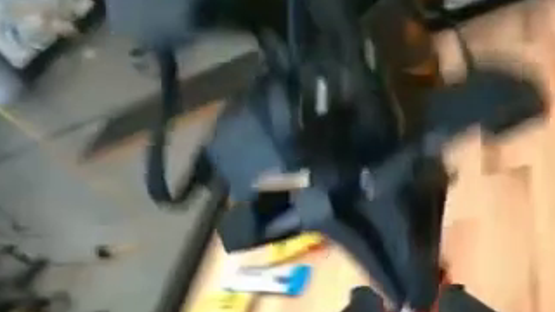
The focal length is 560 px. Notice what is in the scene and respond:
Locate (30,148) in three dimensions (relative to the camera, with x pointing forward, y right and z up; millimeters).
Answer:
(4590, -1845, 42)

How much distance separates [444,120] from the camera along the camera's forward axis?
0.230m

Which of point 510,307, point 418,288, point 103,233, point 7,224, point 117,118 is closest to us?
point 418,288

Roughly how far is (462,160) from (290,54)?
0.286 meters

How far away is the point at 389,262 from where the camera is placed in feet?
0.908

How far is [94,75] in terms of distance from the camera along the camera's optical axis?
16.664ft

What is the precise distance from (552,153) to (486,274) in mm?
126

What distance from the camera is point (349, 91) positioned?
0.273 metres

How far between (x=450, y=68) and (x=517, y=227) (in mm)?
257

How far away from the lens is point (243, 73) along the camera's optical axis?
128.62 inches

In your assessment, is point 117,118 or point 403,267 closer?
point 403,267

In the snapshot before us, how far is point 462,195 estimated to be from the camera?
1.546 ft

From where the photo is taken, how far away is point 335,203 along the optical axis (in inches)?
11.17

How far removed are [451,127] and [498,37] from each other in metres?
0.440

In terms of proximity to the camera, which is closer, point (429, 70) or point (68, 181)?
point (429, 70)

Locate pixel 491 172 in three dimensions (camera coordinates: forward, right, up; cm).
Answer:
(47.0, 18.7, -1.4)

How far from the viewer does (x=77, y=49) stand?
5.930 metres

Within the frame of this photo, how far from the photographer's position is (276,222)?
32.8 centimetres

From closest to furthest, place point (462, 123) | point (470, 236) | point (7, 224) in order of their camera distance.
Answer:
point (462, 123) < point (470, 236) < point (7, 224)

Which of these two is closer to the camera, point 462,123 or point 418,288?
point 462,123

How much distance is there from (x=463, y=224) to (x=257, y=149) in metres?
0.261

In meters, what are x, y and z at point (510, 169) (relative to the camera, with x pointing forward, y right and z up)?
(0.460, 0.200, -0.010)

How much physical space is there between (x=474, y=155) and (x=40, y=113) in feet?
16.787
